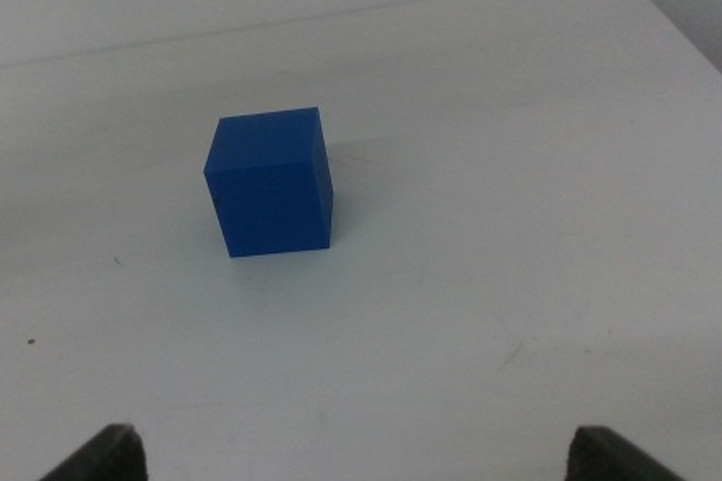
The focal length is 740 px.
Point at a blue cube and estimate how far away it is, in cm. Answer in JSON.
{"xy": [267, 172], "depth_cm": 33.4}
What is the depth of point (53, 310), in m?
0.361
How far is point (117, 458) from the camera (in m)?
0.103
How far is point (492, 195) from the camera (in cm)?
37.2
